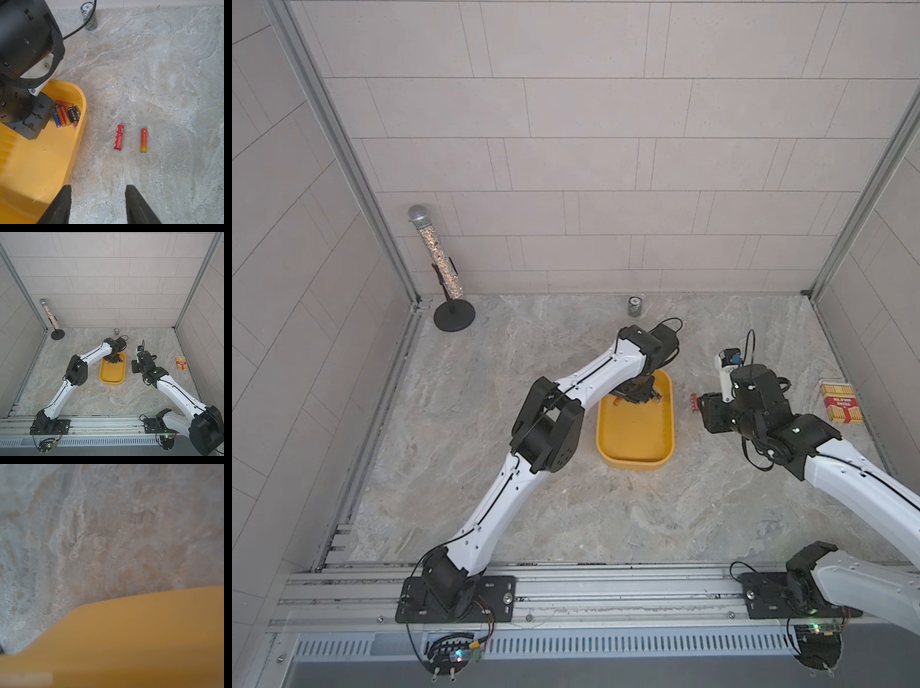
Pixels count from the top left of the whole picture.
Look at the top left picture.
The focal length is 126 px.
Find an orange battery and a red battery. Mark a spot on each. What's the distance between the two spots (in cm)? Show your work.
Orange battery: pixel (143, 140), depth ≈ 24.1 cm
Red battery: pixel (118, 137), depth ≈ 24.7 cm
Difference across the image ≈ 4.7 cm
Depth difference = 24.7 − 24.1 = 0.6 cm
Distance = √(difference across the image² + depth difference²) = √(4.7² + 0.6²) = 4.7 cm
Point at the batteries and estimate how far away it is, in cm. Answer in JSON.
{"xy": [65, 116], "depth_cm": 27.9}
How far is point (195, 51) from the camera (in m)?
0.298
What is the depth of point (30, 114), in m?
0.202
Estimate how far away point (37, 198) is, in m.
0.240
